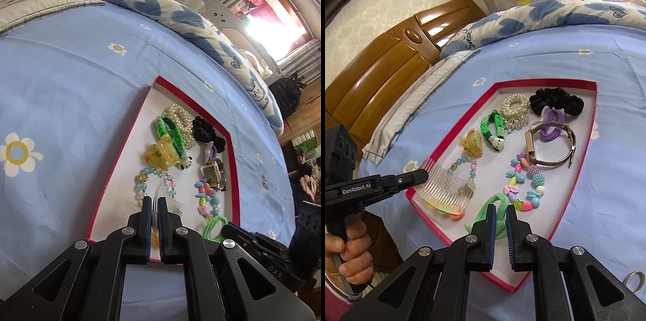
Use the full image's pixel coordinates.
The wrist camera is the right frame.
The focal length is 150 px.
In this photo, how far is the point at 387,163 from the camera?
0.427 metres

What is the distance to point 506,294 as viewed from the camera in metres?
0.101

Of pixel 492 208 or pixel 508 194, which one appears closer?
pixel 492 208

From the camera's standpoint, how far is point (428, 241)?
17.8 centimetres

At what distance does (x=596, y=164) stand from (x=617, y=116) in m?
0.095

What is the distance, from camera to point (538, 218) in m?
0.135

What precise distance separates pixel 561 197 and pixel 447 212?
0.436 feet

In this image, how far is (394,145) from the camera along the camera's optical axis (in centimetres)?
48.6

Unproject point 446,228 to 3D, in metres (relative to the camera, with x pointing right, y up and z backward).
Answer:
(-0.052, -0.088, -0.179)

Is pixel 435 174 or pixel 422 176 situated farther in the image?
pixel 435 174

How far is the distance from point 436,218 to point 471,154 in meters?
0.108

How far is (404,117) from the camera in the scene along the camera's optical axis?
21.25 inches

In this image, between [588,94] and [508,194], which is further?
[588,94]

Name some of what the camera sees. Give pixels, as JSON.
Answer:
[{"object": "multicoloured chunky bead bracelet", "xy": [520, 182]}, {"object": "pale green elastic hair tie", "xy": [501, 211]}, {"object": "pastel bead bracelet", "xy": [458, 167]}, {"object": "clear plastic toothed hair comb", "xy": [444, 187]}, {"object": "red-rimmed white tray", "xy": [589, 123]}]

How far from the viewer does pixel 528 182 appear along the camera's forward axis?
0.164m

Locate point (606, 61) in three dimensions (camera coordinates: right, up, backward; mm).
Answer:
(272, 242, -210)

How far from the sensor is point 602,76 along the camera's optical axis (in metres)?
0.196

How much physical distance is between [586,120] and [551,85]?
0.102 metres
